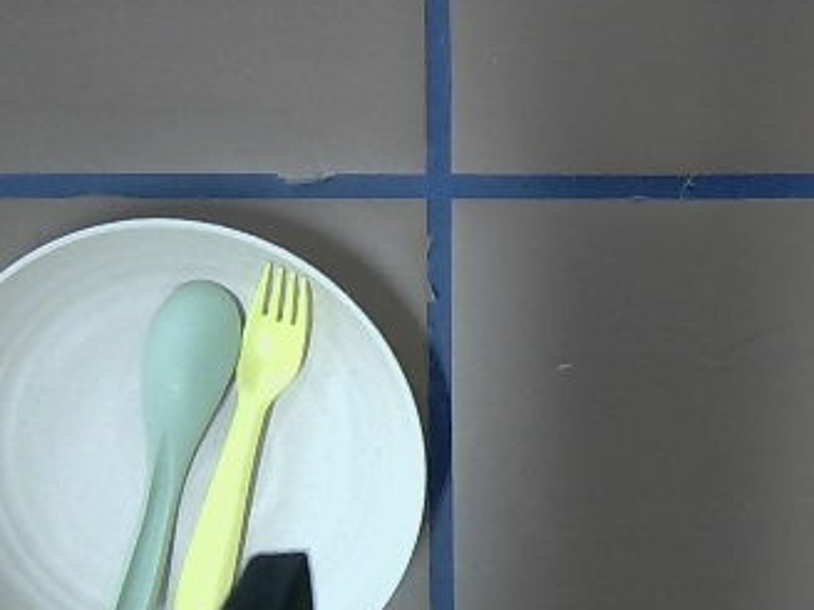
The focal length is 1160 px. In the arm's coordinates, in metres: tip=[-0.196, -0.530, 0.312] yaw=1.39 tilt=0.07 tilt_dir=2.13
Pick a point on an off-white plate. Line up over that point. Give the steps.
Off-white plate: pixel (28, 425)
Going straight down, the gripper lands at: (581, 273)
Error right in the picture ≈ -0.225 m
Error up in the picture ≈ -0.058 m
Picture right, in the arm's axes = (cos(yaw), sin(yaw)) = (cos(1.39), sin(1.39)) = (0.180, 0.984)
Picture up, in the arm's axes = (-sin(yaw), cos(yaw)) = (-0.984, 0.180)
Move = error right * picture right + error up * picture up = -0.225 * (0.180, 0.984) + (-0.058) * (-0.984, 0.180) = (0.017, -0.232) m
Target = tip + move = (-0.196, -0.530) + (0.017, -0.232) = (-0.179, -0.762) m
Length of the move = sqrt(0.017^2 + (-0.232)^2) = 0.233 m
Lined up to begin with (within 0.02 m)? 0.233 >= 0.02, so no
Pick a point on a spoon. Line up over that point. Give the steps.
Spoon: pixel (194, 338)
Going straight down, the gripper lands at: (581, 273)
Error right in the picture ≈ -0.153 m
Error up in the picture ≈ -0.022 m
Picture right, in the arm's axes = (cos(yaw), sin(yaw)) = (cos(1.39), sin(1.39)) = (0.180, 0.984)
Picture up, in the arm's axes = (-sin(yaw), cos(yaw)) = (-0.984, 0.180)
Move = error right * picture right + error up * picture up = -0.153 * (0.180, 0.984) + (-0.022) * (-0.984, 0.180) = (-0.006, -0.155) m
Target = tip + move = (-0.196, -0.530) + (-0.006, -0.155) = (-0.202, -0.685) m
Length of the move = sqrt((-0.006)^2 + (-0.155)^2) = 0.155 m
Lined up to begin with (within 0.02 m)? 0.155 >= 0.02, so no
